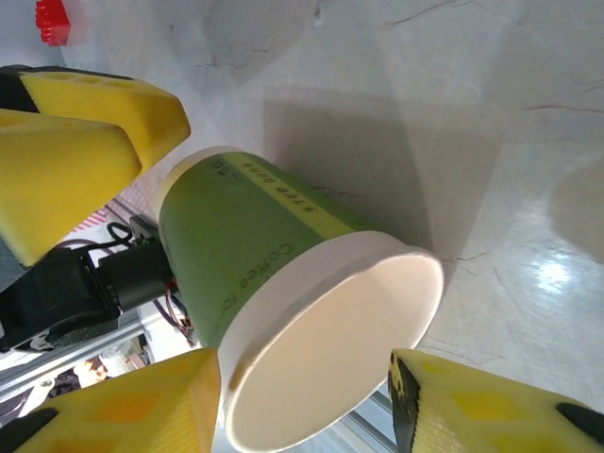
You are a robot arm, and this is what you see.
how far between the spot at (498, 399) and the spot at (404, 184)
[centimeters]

8.3 centimeters

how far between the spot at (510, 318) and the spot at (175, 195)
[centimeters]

13.2 centimeters

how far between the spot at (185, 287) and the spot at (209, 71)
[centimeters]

14.1 centimeters

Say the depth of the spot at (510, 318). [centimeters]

12.0 centimeters

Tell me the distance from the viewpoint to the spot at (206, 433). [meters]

0.081 meters

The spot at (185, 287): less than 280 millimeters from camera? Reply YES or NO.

YES

